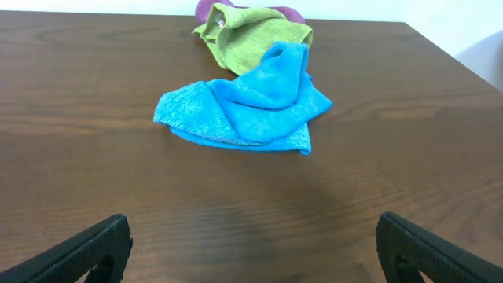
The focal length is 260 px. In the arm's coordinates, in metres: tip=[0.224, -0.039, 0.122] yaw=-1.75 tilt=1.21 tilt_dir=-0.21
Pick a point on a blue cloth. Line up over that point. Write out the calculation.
Blue cloth: at (247, 113)
Where the gripper would land: below the picture
Offset right in the picture ≈ 0.004 m
Offset up in the picture ≈ 0.206 m
Picture right, in the arm's axes = (cos(yaw), sin(yaw)) = (cos(-1.75), sin(-1.75)) = (-0.178, -0.984)
Picture up, in the arm's axes = (-sin(yaw), cos(yaw)) = (0.984, -0.178)
Move = offset right × picture right + offset up × picture up = 0.004 × (-0.178, -0.984) + 0.206 × (0.984, -0.178) = (0.202, -0.041) m
New position = tip + move = (0.224, -0.039) + (0.202, -0.041) = (0.426, -0.080) m
Length of the move = √(0.202² + (-0.041)²) = 0.206 m
Lined up before moving (within 0.02 m)? 0.206 ≥ 0.02, so no
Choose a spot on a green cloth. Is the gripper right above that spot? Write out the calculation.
Green cloth: at (257, 27)
Where the gripper would land: below the picture
Offset right in the picture ≈ 0.015 m
Offset up in the picture ≈ 0.359 m
Picture right, in the arm's axes = (cos(yaw), sin(yaw)) = (cos(-1.75), sin(-1.75)) = (-0.178, -0.984)
Picture up, in the arm's axes = (-sin(yaw), cos(yaw)) = (0.984, -0.178)
Move = offset right × picture right + offset up × picture up = 0.015 × (-0.178, -0.984) + 0.359 × (0.984, -0.178) = (0.351, -0.079) m
New position = tip + move = (0.224, -0.039) + (0.351, -0.079) = (0.575, -0.118) m
Length of the move = √(0.351² + (-0.079)²) = 0.360 m
Lined up (within 0.02 m)? 0.360 ≥ 0.02, so no
